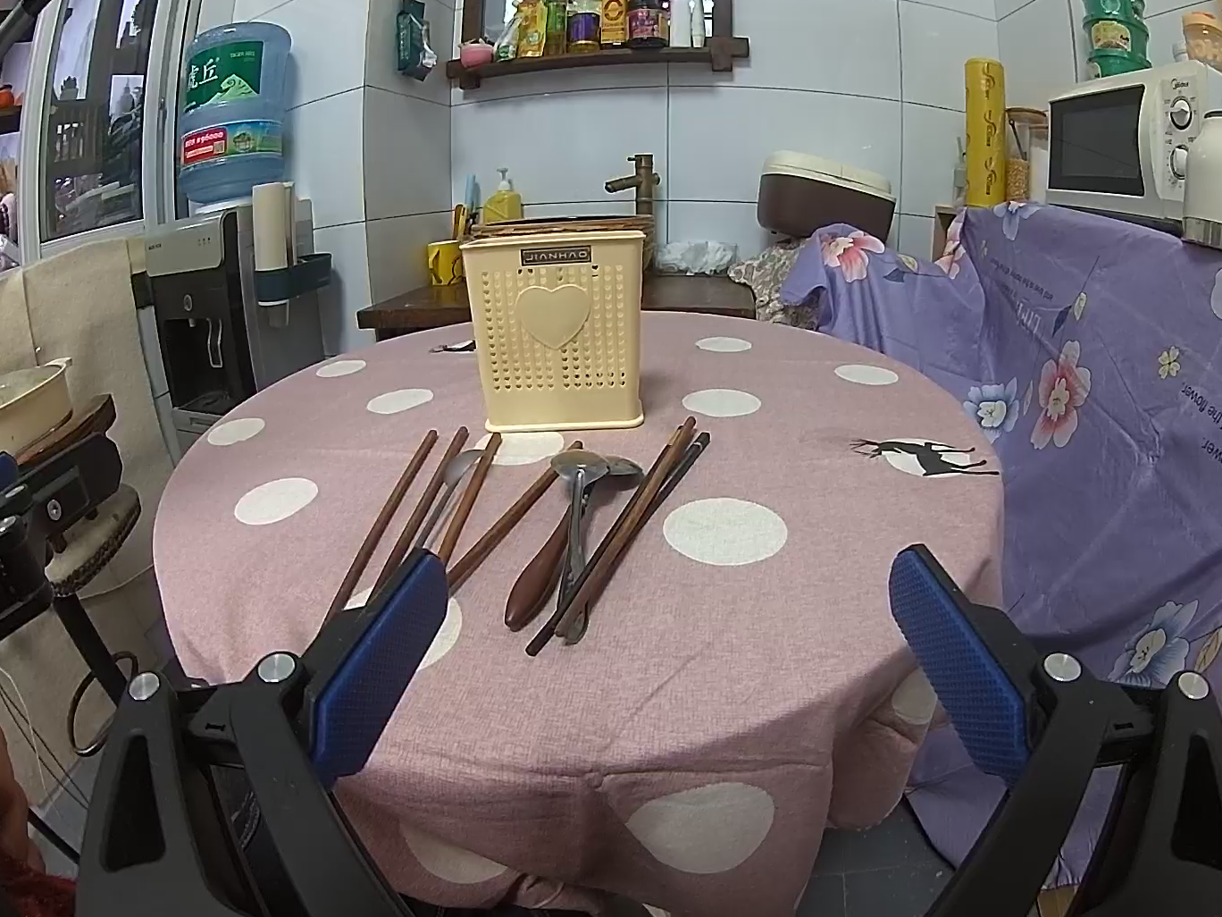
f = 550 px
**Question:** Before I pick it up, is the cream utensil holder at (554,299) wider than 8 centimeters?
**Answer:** yes

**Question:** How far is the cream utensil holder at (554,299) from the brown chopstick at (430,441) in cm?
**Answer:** 15.2

